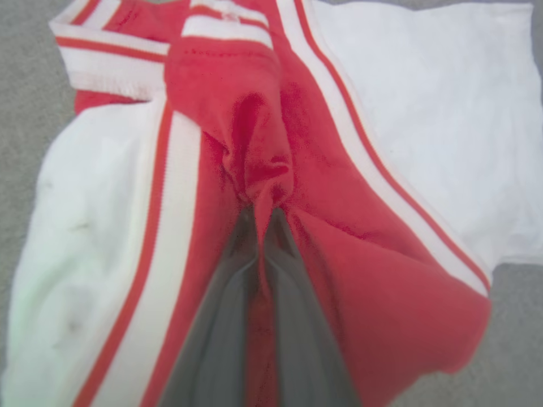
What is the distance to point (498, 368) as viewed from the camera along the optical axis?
0.123 m

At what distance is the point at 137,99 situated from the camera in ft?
0.353

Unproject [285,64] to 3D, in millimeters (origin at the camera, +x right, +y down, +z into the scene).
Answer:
(6, -62, 121)

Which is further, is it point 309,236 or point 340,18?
point 340,18

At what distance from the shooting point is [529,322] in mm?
128

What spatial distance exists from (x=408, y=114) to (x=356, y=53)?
0.039 meters

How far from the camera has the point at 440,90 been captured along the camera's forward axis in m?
0.133

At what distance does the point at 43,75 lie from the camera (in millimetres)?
118

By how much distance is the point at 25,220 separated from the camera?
10.5 centimetres

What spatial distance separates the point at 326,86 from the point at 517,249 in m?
0.119

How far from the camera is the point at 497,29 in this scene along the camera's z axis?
146mm

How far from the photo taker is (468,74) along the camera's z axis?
13.7 centimetres

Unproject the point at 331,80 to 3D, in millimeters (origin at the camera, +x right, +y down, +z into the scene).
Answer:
(27, -56, 123)

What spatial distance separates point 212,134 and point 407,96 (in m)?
0.096

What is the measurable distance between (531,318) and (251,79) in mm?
167

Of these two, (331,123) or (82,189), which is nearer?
(82,189)

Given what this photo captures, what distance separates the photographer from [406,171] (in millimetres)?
123

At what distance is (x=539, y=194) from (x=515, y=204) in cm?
2.0

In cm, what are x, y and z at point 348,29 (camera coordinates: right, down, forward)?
(3.8, -8.6, 13.2)

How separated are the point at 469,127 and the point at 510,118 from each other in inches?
1.10

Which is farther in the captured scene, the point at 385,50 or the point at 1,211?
the point at 385,50
